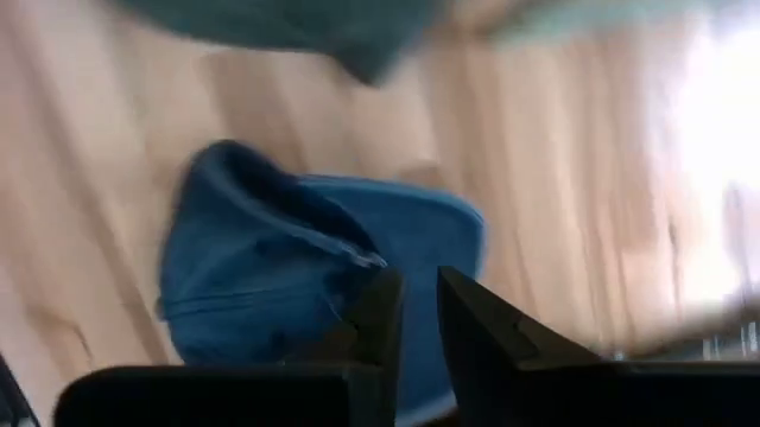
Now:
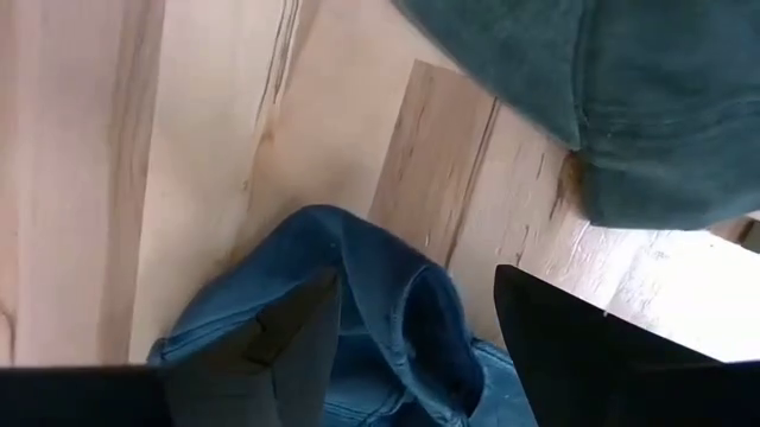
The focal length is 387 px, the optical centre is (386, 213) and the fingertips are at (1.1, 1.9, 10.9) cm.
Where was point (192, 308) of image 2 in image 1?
[165, 267]
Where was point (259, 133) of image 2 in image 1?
[144, 150]
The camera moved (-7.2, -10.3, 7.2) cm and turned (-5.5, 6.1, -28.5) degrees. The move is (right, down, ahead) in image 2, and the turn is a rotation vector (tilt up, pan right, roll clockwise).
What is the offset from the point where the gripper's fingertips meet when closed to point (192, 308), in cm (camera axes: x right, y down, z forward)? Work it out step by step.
Match in image 1: (165, 267)
Lens distortion: small
Corrected for the turn = (165, 267) rotated by (5.5, -6.1, 28.5) degrees = (117, 103)
Shift in y = 103 - 308 = -205 px
Pixels from centre = 103 - 213 = -110 px
Depth = (focal length * move down - pixels from centre * move ahead) / shift = (387 * (-10.3) - (-110) * 7.2) / (-205) = (-3986.1 - (-792)) / (-205) = -3194.1 / (-205) = 15.6 cm
Right of the camera = (x - centre x) * depth / focal length = (192 - 386) * 15.6 / 387 = -7.8 cm
Down from the camera = (y - centre y) * depth / focal length = (308 - 213) * 15.6 / 387 = 3.8 cm
Offset = (right, down, depth) - fingertips = (-7.8, 3.8, 15.6) - (1.1, 1.9, 10.9) = (-8.9, 1.9, 4.7) cm
Between the fingers? no
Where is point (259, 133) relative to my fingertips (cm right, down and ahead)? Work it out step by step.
Match in image 1: (144, 150)
Lens distortion: small
Corrected for the turn = (144, 150) rotated by (5.5, -6.1, 28.5) degrees = (151, -25)
Shift in y = -25 - 133 = -158 px
Pixels from centre = -25 - 213 = -238 px
Depth = (focal length * move down - pixels from centre * move ahead) / shift = (387 * (-10.3) - (-238) * 7.2) / (-158) = (-3986.1 - (-1713.6)) / (-158) = -2272.5 / (-158) = 14.4 cm
Right of the camera = (x - centre x) * depth / focal length = (259 - 386) * 14.4 / 387 = -4.7 cm
Down from the camera = (y - centre y) * depth / focal length = (133 - 213) * 14.4 / 387 = -3.0 cm
Offset = (right, down, depth) - fingertips = (-4.7, -3.0, 14.4) - (1.1, 1.9, 10.9) = (-5.8, -4.9, 3.5) cm
Between the fingers? no
